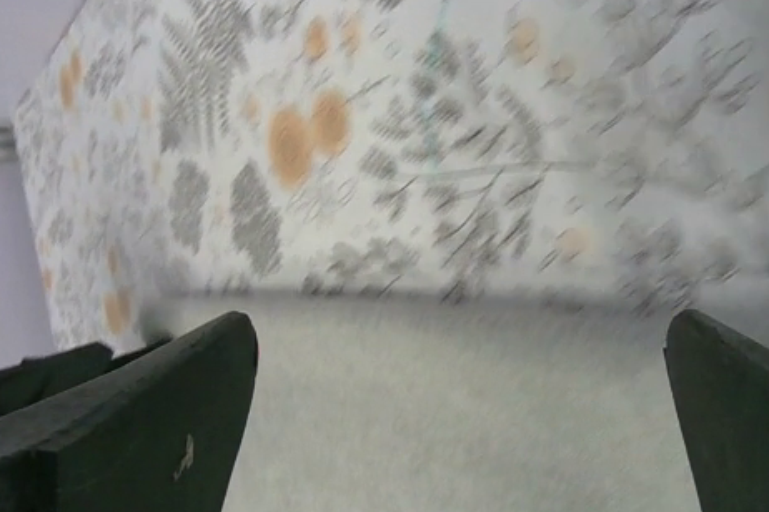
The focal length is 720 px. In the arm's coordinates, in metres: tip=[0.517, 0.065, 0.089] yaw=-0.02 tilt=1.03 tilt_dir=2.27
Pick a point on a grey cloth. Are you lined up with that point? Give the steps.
Grey cloth: at (465, 492)
Spot straight below the gripper: (673, 267)
Error right in the image ≈ -0.089 m
Error up in the image ≈ -0.106 m
Image right, in the arm's axes = (cos(yaw), sin(yaw)) = (cos(-0.02), sin(-0.02)) = (1.000, -0.020)
Image up, in the arm's axes = (-sin(yaw), cos(yaw)) = (0.020, 1.000)
Move = error right * image right + error up * image up = -0.089 * (1.000, -0.020) + (-0.106) * (0.020, 1.000) = (-0.091, -0.104) m
Goal = tip + move = (0.517, 0.065) + (-0.091, -0.104) = (0.426, -0.039) m
Length of the move = sqrt((-0.091)^2 + (-0.104)^2) = 0.138 m
Lined up (within 0.02 m)? 0.138 >= 0.02, so no
